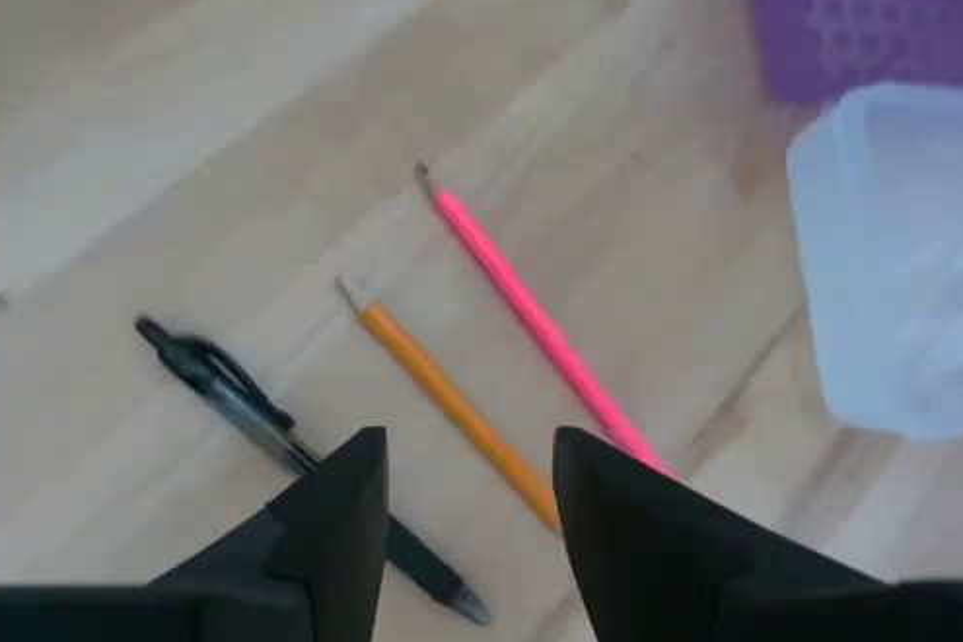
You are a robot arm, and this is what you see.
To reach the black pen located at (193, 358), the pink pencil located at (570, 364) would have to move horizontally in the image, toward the left.
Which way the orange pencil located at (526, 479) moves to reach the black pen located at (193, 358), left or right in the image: left.
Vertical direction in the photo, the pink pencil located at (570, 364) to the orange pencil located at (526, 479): down.
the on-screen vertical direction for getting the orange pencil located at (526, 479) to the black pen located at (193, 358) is up
